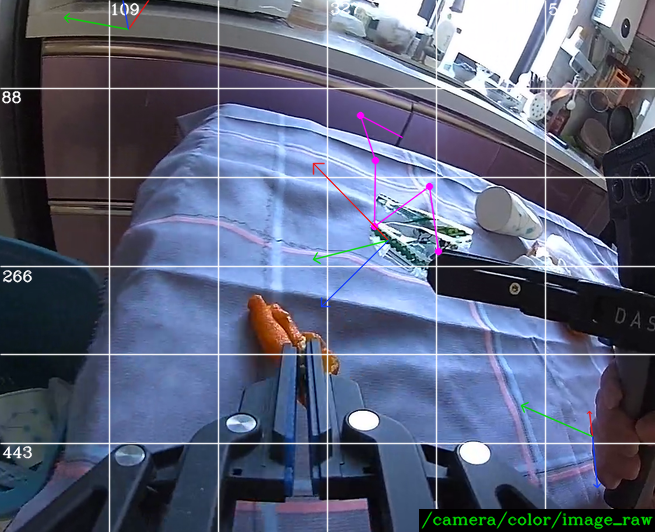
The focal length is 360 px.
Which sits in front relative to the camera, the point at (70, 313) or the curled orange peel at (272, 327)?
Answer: The curled orange peel at (272, 327)
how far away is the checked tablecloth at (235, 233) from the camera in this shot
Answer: 225 millimeters
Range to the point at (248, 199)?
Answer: 256 millimeters
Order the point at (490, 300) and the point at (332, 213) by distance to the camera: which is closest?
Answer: The point at (490, 300)
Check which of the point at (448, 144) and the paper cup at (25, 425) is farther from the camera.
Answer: The point at (448, 144)
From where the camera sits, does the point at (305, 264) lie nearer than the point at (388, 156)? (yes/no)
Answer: Yes
